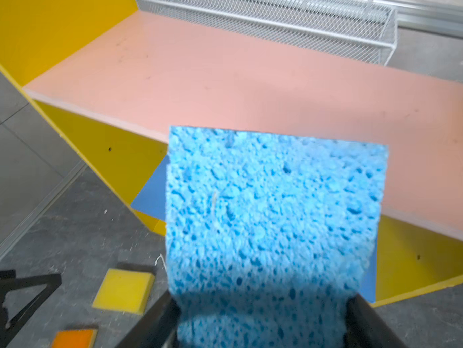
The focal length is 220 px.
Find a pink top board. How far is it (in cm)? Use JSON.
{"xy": [163, 72], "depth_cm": 27.1}
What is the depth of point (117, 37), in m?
0.314
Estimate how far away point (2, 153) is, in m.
0.552
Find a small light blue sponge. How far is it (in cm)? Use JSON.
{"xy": [275, 201], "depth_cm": 6.8}
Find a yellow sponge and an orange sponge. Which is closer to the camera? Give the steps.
Yellow sponge: pixel (126, 287), depth: about 47.9 cm
Orange sponge: pixel (72, 346), depth: about 43.0 cm
Depths: 43.0 < 47.9
Closer to the camera: orange sponge
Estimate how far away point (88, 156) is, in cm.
34.7
